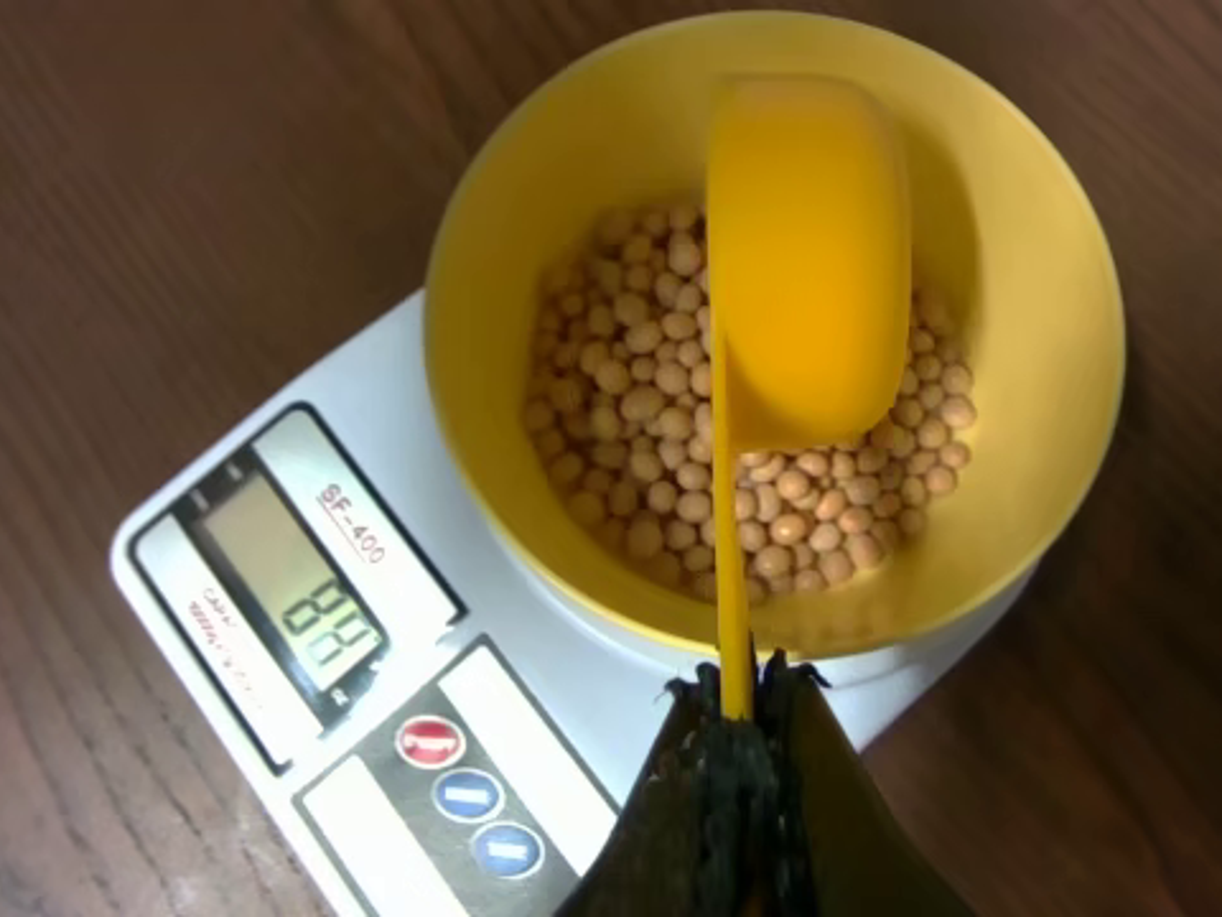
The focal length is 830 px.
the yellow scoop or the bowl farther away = bowl
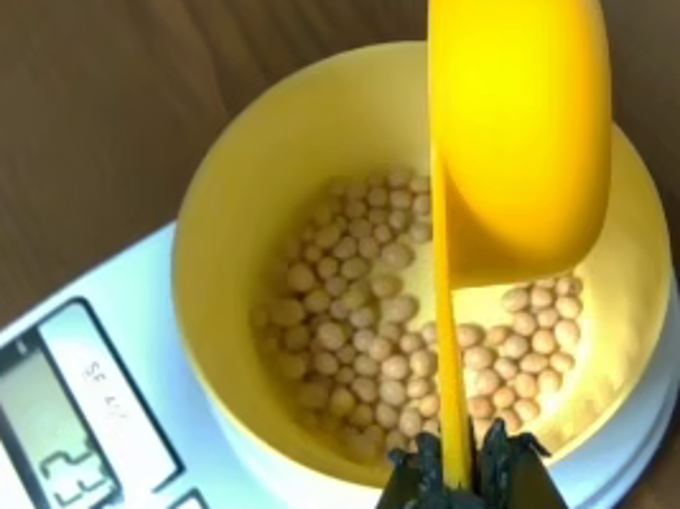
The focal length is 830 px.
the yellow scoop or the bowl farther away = bowl
